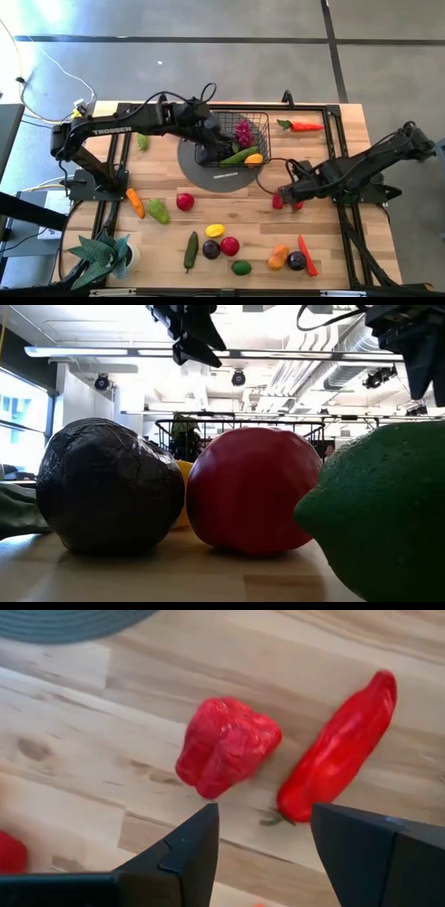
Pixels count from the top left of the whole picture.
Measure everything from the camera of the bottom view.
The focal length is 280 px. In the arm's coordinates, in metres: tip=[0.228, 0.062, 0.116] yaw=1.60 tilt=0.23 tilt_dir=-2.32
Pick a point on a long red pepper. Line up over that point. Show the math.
Long red pepper: at (338, 747)
Going straight down, the gripper lands at: (278, 758)
Gap right in the picture ≈ 0.043 m
Gap up in the picture ≈ 0.013 m
Picture right, in the arm's axes = (cos(yaw), sin(yaw)) = (cos(1.60), sin(1.60)) = (-0.029, 1.000)
Picture up, in the arm's axes = (-sin(yaw), cos(yaw)) = (-1.000, -0.029)
Move = gap right × picture right + gap up × picture up = 0.043 × (-0.029, 1.000) + 0.013 × (-1.000, -0.029) = (-0.014, 0.043) m
New position = tip + move = (0.228, 0.062) + (-0.014, 0.043) = (0.214, 0.105) m
Distance to move = √((-0.014)² + 0.043²) = 0.045 m
Lined up already (within 0.02 m)? 0.045 ≥ 0.02, so no
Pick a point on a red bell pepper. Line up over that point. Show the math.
Red bell pepper: at (224, 743)
Going straight down, the gripper lands at: (278, 758)
Gap right in the picture ≈ -0.032 m
Gap up in the picture ≈ 0.018 m
Picture right, in the arm's axes = (cos(yaw), sin(yaw)) = (cos(1.60), sin(1.60)) = (-0.029, 1.000)
Picture up, in the arm's axes = (-sin(yaw), cos(yaw)) = (-1.000, -0.029)
Move = gap right × picture right + gap up × picture up = -0.032 × (-0.029, 1.000) + 0.018 × (-1.000, -0.029) = (-0.017, -0.033) m
New position = tip + move = (0.228, 0.062) + (-0.017, -0.033) = (0.211, 0.029) m
Distance to move = √((-0.017)² + (-0.033)²) = 0.037 m
Lined up already (within 0.02 m)? 0.037 ≥ 0.02, so no
